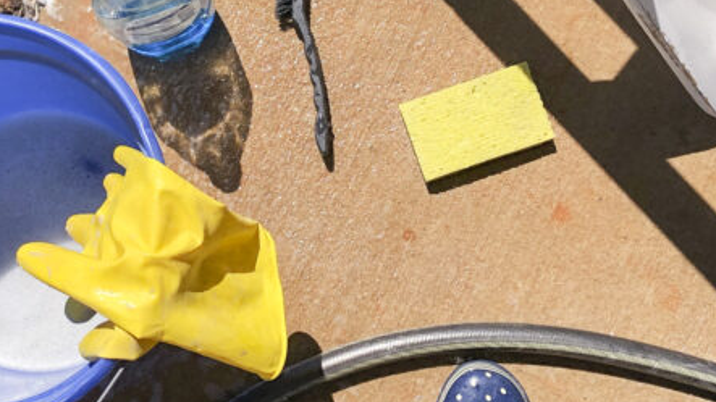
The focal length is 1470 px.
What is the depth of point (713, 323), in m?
1.10
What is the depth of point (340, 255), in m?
1.15
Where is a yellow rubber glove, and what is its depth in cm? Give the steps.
Pixel: (168, 272)
Opposite edges: (68, 223), (283, 328)
Apparent size = √((283 - 68)² + (328 - 223)²) = 239 px
Physical size ≈ 15.7 cm
Distance from the camera = focal length × physical size / apparent size = 1470 × 15.7 / 239 = 96.6 cm
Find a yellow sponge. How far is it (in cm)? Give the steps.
Pixel: (475, 121)
Opposite edges: (411, 142), (542, 102)
Apparent size = √((542 - 411)² + (142 - 102)²) = 137 px
Physical size ≈ 10.6 cm
Distance from the camera = focal length × physical size / apparent size = 1470 × 10.6 / 137 = 113.7 cm
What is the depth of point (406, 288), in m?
1.14
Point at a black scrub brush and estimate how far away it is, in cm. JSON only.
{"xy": [299, 10], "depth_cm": 116.0}
